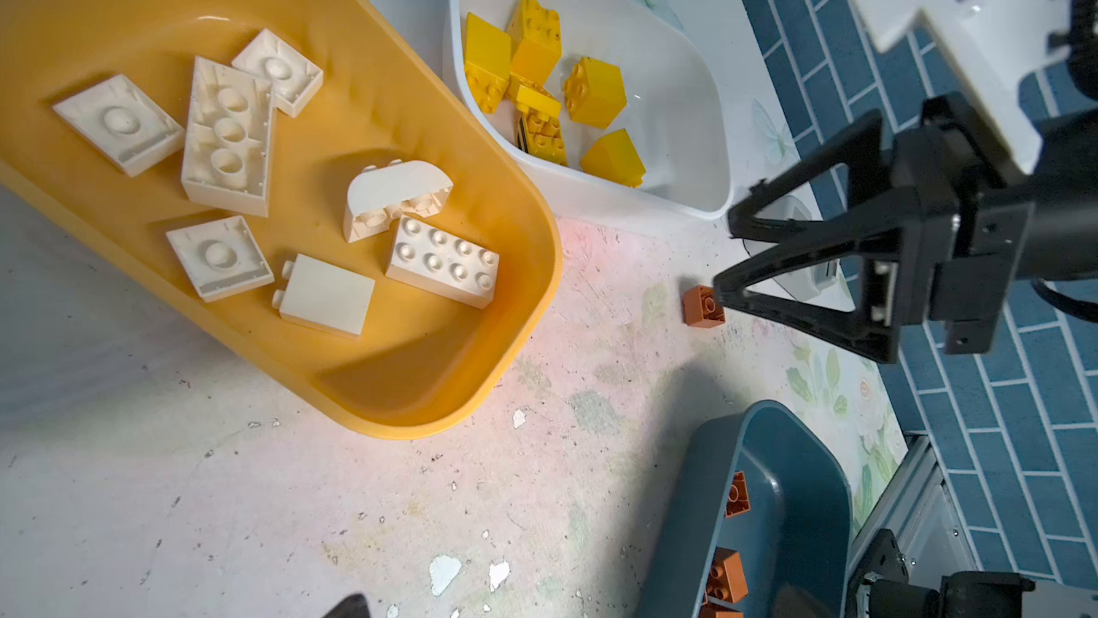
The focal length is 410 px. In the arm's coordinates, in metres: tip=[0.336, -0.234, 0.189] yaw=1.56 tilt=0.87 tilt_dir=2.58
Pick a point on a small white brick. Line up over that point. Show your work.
Small white brick: pixel (437, 263)
Where the gripper would land: (406, 527)
Gap right in the image ≈ -0.001 m
Gap up in the image ≈ 0.144 m
Image right, in the arm's axes = (cos(yaw), sin(yaw)) = (cos(1.56), sin(1.56)) = (0.011, 1.000)
Image up, in the arm's axes = (-sin(yaw), cos(yaw)) = (-1.000, 0.011)
Move = gap right × image right + gap up × image up = -0.001 × (0.011, 1.000) + 0.144 × (-1.000, 0.011) = (-0.144, 0.001) m
New position = tip + move = (0.336, -0.234) + (-0.144, 0.001) = (0.192, -0.233) m
Distance to move = √((-0.144)² + 0.001²) = 0.144 m
Already lined up (within 0.02 m)? 0.144 ≥ 0.02, so no
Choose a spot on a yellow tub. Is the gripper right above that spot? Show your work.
Yellow tub: pixel (85, 25)
Where the gripper would land: (406, 527)
Gap right in the image ≈ -0.162 m
Gap up in the image ≈ 0.217 m
Image right, in the arm's axes = (cos(yaw), sin(yaw)) = (cos(1.56), sin(1.56)) = (0.011, 1.000)
Image up, in the arm's axes = (-sin(yaw), cos(yaw)) = (-1.000, 0.011)
Move = gap right × image right + gap up × image up = -0.162 × (0.011, 1.000) + 0.217 × (-1.000, 0.011) = (-0.219, -0.160) m
New position = tip + move = (0.336, -0.234) + (-0.219, -0.160) = (0.117, -0.394) m
Distance to move = √((-0.219)² + (-0.160)²) = 0.271 m
Lined up (within 0.02 m)? 0.271 ≥ 0.02, so no
